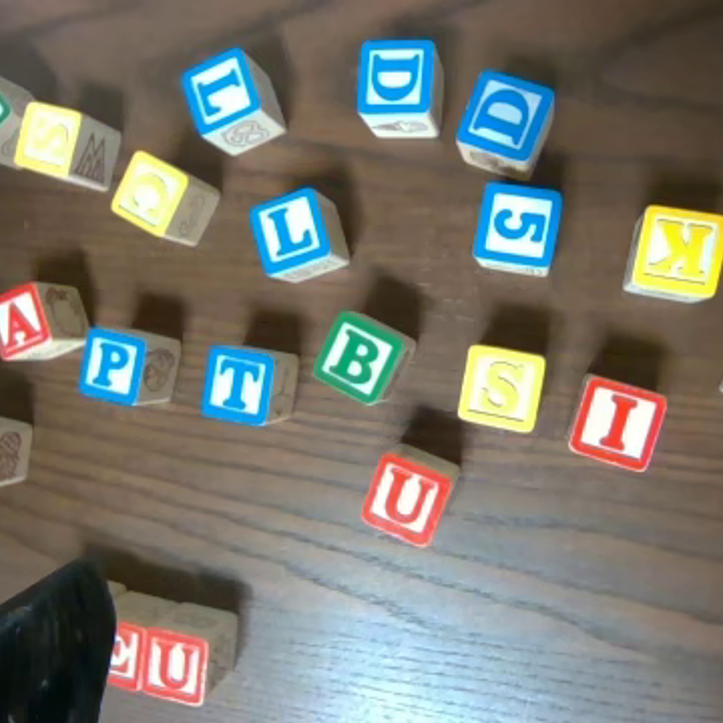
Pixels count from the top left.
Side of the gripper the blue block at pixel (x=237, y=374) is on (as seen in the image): left
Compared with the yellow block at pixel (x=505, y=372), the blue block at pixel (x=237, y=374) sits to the left in the photo.
